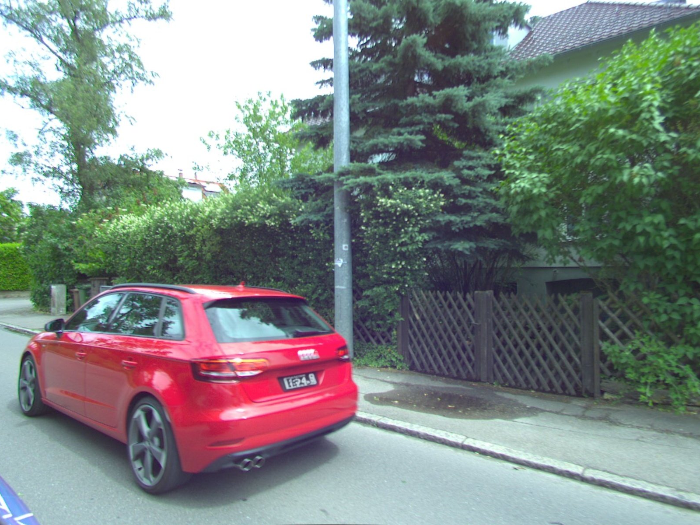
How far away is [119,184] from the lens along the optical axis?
62.7 ft

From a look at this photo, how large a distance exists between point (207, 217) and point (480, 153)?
5931 millimetres

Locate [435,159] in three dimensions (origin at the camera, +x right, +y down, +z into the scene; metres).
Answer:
(1.49, -1.75, 7.66)

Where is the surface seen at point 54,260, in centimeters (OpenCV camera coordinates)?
(-1109, -7, 1600)

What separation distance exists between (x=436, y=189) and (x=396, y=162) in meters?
0.91

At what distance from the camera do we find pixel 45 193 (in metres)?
17.6

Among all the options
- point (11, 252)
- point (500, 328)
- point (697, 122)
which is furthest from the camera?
point (11, 252)

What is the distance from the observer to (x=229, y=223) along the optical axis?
8843mm

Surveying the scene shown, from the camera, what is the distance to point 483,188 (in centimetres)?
677

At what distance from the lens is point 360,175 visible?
6543 mm

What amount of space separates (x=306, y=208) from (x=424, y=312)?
110 inches

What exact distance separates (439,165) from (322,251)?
8.10 feet

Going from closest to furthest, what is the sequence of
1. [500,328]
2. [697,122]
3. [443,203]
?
[697,122] → [443,203] → [500,328]

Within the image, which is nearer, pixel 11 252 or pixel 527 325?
pixel 527 325

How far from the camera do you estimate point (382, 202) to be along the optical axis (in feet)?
22.3

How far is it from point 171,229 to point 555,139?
8.72 metres

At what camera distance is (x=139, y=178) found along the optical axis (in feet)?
61.1

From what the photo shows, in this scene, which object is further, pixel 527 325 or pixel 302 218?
pixel 302 218

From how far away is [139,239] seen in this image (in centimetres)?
1170

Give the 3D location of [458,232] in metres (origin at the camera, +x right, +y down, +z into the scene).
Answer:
(1.67, -0.44, 6.78)

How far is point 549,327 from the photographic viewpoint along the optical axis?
5.56m

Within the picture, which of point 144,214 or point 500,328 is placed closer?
point 500,328

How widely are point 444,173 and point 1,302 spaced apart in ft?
82.9
